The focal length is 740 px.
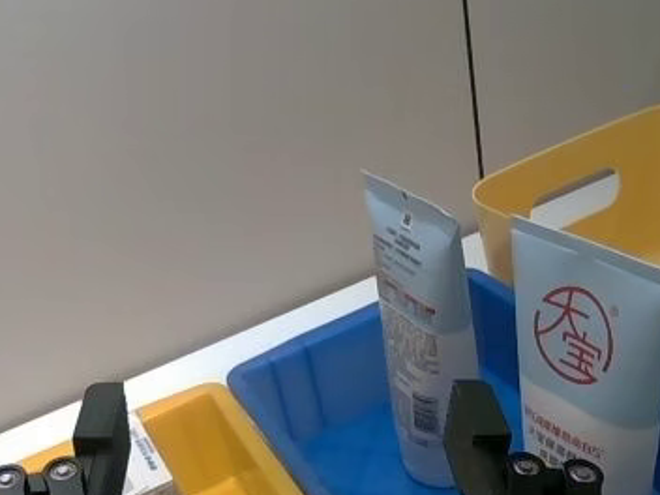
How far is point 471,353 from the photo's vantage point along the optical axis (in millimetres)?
372

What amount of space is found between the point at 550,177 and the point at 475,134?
0.129 m

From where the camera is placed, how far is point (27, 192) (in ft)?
1.518

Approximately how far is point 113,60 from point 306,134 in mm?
155

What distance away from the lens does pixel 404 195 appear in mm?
335

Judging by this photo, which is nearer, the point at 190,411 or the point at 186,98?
the point at 190,411

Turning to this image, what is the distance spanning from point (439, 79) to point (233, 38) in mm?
183

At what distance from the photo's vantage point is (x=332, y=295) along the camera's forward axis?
2.041 feet

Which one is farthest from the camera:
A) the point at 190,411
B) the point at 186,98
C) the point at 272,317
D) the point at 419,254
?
the point at 272,317

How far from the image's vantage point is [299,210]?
582mm

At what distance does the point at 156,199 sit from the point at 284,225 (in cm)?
11.0

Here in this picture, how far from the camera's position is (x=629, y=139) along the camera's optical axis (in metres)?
0.553

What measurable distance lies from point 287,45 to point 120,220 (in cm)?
16.6

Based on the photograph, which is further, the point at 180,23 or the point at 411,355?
the point at 180,23

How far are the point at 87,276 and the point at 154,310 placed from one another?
0.204ft

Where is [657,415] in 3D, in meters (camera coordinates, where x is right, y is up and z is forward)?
(0.122, -0.063, 0.281)

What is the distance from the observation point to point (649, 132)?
0.556 meters

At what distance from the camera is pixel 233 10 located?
49.1 cm

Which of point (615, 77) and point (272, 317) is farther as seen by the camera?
point (615, 77)

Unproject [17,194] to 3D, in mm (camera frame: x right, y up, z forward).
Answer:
(-199, 34, 459)

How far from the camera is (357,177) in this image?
1.966ft

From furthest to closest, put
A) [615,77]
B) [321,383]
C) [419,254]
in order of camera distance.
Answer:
[615,77] > [321,383] > [419,254]

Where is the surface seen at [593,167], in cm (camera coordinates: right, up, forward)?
(18.5, 5.5, 54.9)
